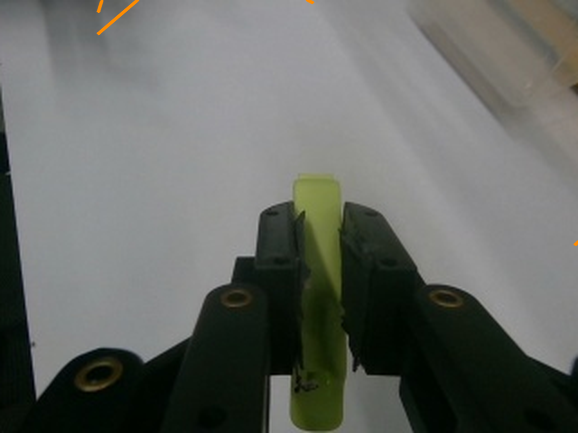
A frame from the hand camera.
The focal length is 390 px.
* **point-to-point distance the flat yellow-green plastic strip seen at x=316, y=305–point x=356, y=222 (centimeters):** 2
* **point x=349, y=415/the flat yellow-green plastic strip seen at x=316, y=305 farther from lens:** point x=349, y=415
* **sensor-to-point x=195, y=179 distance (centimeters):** 23
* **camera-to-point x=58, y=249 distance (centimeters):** 21
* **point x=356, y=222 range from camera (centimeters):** 9
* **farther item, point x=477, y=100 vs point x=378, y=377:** point x=477, y=100
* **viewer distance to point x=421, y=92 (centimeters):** 27
